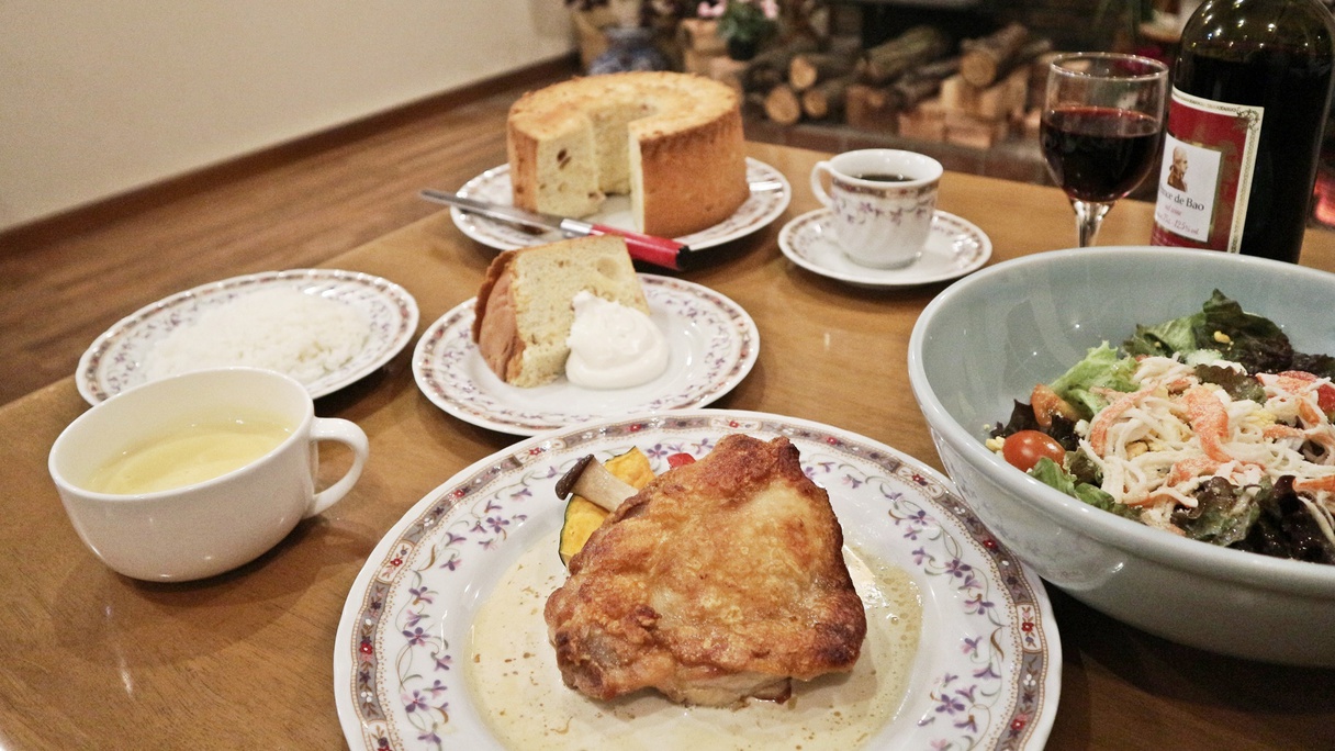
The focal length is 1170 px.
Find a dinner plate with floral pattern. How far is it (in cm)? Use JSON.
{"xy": [562, 402], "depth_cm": 58.7}
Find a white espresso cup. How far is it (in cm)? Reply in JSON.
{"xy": [192, 445], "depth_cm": 50.4}
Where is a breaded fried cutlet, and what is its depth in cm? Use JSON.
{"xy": [710, 584], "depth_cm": 41.7}
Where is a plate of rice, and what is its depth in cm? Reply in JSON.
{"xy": [259, 331], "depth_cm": 63.2}
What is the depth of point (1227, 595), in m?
0.367
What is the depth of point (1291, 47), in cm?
51.7
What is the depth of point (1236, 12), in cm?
52.5
